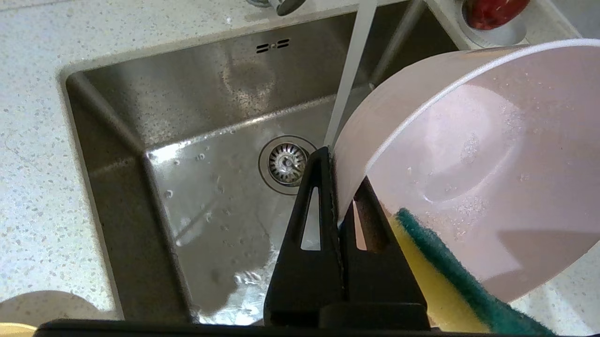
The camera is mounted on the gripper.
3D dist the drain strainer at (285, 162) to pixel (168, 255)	25.0 cm
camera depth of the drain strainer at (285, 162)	56.7 cm
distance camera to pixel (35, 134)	31.2 cm
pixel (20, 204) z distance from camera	28.7 cm
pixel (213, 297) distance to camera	46.2 cm
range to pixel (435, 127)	16.0 cm
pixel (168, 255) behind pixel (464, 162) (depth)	29.9 cm
